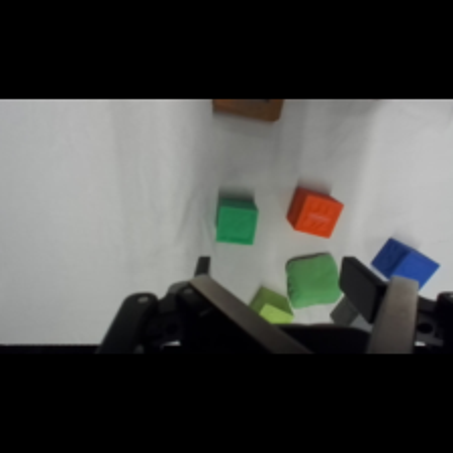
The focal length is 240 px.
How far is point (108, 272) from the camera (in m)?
0.434
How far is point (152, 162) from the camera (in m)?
0.372
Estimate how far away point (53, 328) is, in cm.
47.5
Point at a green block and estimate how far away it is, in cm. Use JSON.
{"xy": [237, 219], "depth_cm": 35.0}
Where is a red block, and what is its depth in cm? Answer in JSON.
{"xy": [312, 213], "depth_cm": 34.4}
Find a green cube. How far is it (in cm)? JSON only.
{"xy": [276, 308], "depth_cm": 39.9}
